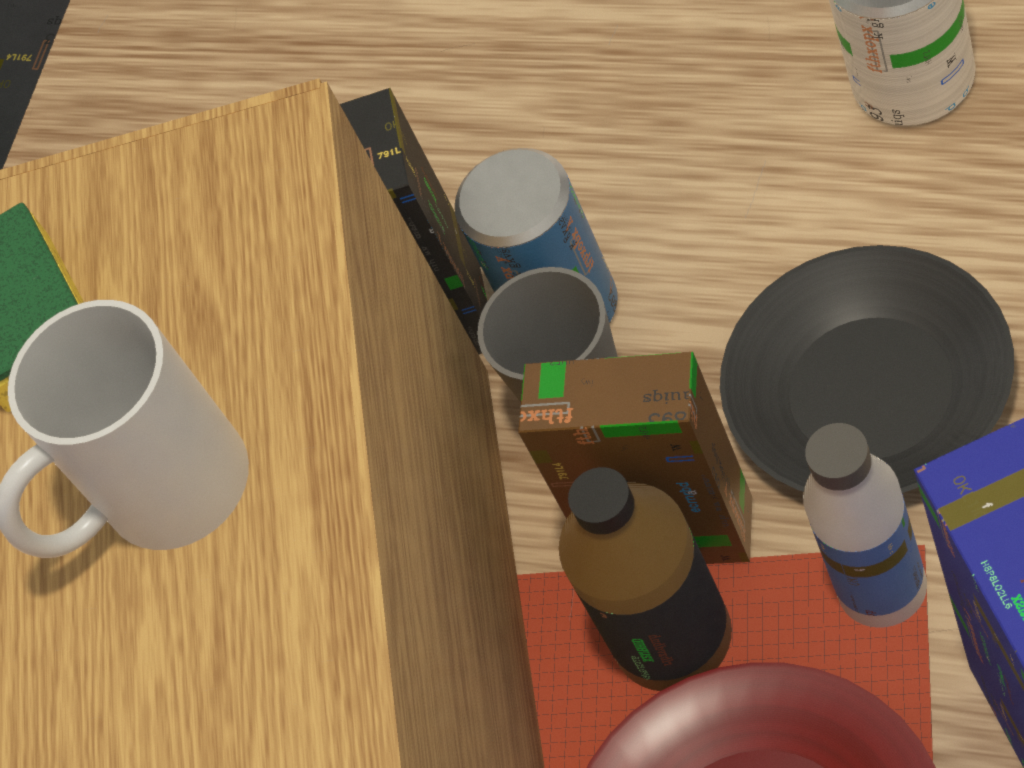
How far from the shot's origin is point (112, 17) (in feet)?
5.378

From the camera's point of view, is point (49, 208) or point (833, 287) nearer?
point (49, 208)

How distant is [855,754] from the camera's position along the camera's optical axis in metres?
1.209

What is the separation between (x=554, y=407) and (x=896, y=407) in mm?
229

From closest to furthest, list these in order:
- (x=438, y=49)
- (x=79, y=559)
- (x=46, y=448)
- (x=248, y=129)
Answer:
(x=46, y=448)
(x=79, y=559)
(x=248, y=129)
(x=438, y=49)

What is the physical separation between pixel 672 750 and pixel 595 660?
75 mm

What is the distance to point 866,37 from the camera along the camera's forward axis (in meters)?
1.343

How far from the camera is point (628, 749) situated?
1.238m

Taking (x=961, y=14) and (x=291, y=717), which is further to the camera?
(x=961, y=14)

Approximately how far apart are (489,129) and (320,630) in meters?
0.557

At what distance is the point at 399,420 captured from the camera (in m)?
1.134

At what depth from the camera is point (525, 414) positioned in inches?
46.81

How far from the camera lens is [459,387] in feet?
4.275

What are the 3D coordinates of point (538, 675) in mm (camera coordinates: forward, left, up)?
(1292, -14, -158)

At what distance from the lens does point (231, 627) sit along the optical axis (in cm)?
102.5

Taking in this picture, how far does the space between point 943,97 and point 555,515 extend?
0.335m

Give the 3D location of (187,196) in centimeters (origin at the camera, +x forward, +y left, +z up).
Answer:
(115.6, 15.8, 9.1)
